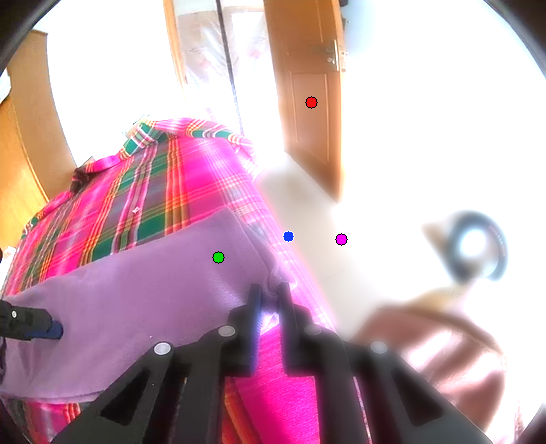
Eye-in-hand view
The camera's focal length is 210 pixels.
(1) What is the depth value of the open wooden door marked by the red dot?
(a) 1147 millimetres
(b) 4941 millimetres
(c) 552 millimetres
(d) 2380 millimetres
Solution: a
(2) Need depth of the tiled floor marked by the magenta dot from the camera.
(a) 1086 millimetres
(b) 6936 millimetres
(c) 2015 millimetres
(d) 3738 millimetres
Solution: a
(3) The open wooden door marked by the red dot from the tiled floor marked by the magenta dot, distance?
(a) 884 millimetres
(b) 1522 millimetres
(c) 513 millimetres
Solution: a
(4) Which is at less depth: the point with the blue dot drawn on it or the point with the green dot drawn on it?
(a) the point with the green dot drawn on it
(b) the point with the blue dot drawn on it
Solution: a
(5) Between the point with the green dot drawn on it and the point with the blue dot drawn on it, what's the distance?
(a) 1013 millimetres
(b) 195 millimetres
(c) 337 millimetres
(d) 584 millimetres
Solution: a
